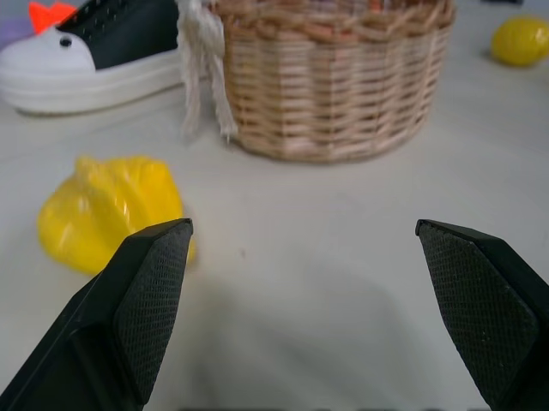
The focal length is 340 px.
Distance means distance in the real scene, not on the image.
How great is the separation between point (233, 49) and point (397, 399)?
21.2 centimetres

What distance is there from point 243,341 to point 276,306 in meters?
0.023

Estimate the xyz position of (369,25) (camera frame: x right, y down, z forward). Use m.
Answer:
(0.056, -0.107, 0.199)

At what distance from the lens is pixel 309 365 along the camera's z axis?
0.445 feet

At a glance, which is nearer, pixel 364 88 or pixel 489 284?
pixel 489 284

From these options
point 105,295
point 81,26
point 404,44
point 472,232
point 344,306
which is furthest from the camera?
point 81,26

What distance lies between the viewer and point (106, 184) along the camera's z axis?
0.522 ft

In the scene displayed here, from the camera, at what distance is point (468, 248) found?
7.7cm

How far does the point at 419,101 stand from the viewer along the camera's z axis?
0.839 feet

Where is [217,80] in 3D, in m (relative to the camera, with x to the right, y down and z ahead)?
(-0.041, -0.091, 0.244)

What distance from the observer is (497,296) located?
6.6 centimetres

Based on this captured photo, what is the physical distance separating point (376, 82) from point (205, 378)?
0.200 m

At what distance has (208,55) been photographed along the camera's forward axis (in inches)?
9.35

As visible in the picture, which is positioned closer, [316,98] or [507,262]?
[507,262]

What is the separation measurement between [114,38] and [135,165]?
0.239 m

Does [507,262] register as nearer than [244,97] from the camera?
Yes

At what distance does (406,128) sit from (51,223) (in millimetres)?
245

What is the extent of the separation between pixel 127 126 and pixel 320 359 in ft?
0.931

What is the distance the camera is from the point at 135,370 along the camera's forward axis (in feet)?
0.211

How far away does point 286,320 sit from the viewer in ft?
0.500

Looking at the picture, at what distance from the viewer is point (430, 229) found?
0.095 m

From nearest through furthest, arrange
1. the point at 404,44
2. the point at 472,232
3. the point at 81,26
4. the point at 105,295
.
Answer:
the point at 105,295 < the point at 472,232 < the point at 404,44 < the point at 81,26

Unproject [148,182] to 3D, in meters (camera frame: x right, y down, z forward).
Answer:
(-0.064, -0.012, 0.172)
